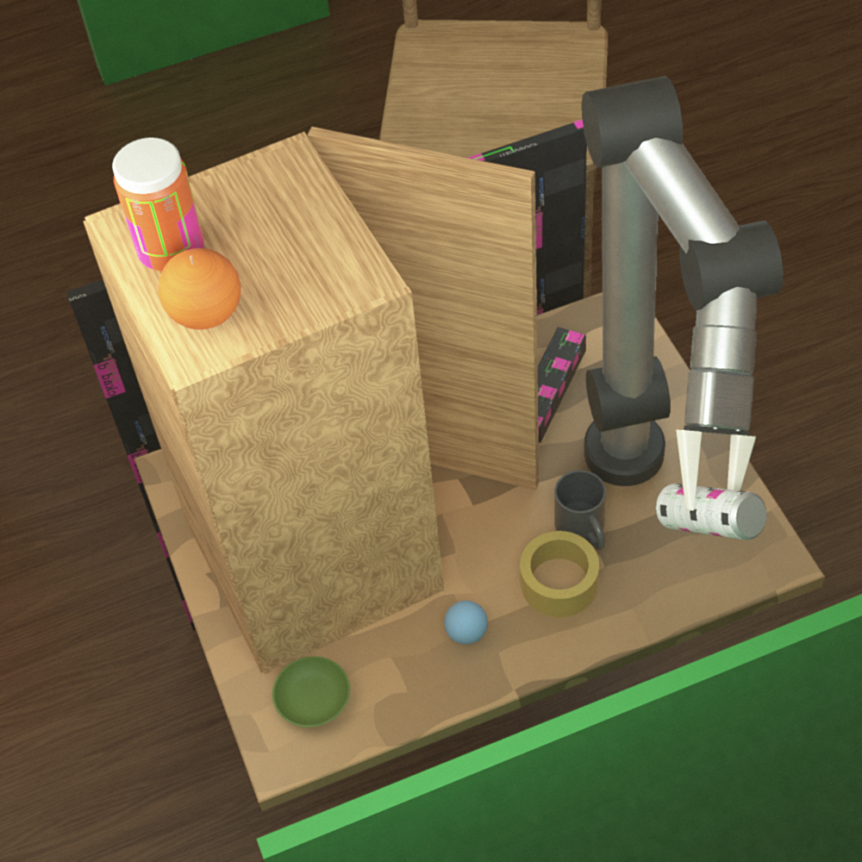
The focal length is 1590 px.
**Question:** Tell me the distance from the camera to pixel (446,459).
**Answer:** Approximately 222 centimeters.

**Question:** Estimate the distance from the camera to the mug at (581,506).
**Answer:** Approximately 218 centimeters.

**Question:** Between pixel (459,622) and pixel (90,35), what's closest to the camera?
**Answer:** Pixel (459,622).

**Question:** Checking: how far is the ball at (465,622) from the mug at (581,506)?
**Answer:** Approximately 26 centimeters.

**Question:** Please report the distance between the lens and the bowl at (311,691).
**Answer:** Approximately 204 centimeters.

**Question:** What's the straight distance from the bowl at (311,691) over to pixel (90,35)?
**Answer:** Approximately 232 centimeters.

